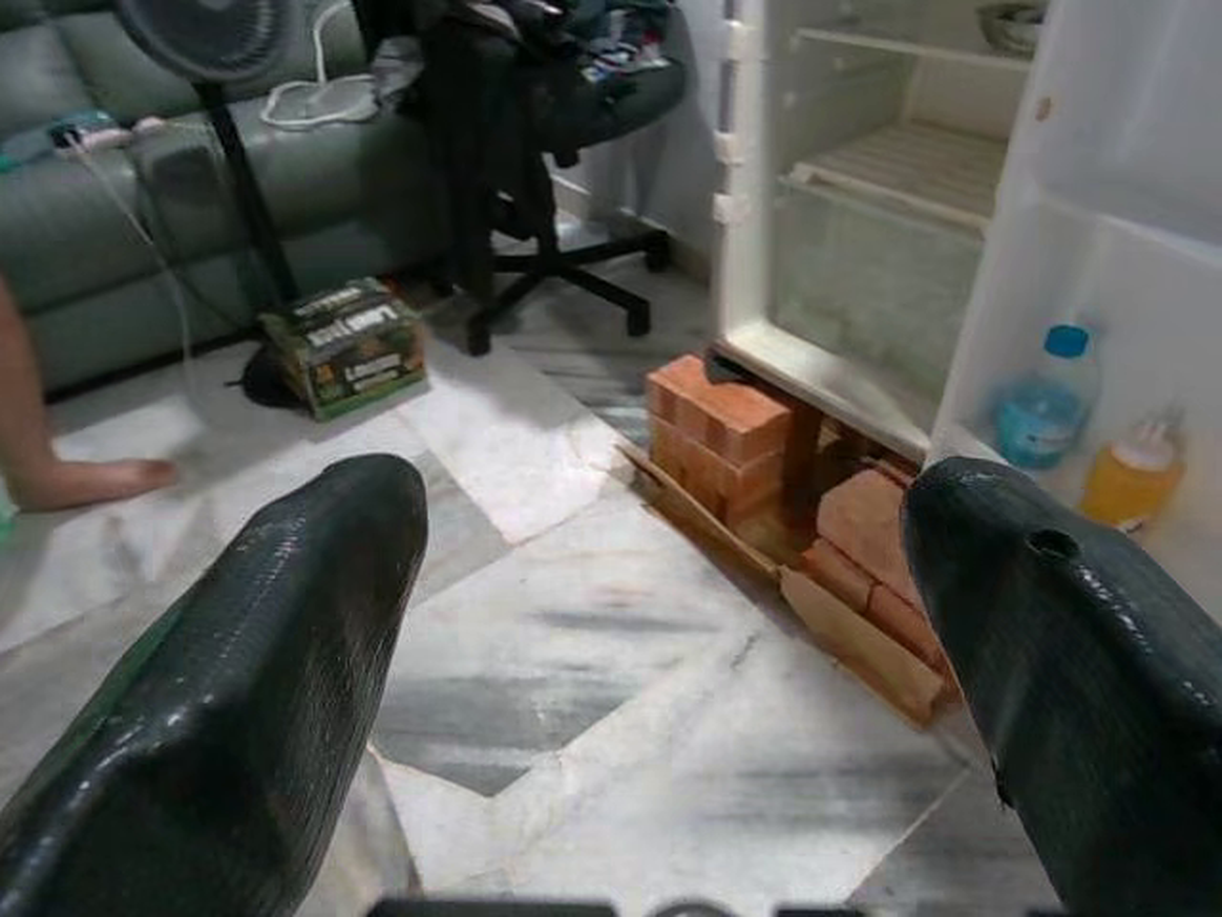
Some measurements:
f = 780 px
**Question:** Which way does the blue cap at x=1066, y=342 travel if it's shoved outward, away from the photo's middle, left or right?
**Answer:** right

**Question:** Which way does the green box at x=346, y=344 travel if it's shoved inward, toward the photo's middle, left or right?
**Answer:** right

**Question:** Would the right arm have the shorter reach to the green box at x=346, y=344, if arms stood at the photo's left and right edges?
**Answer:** no

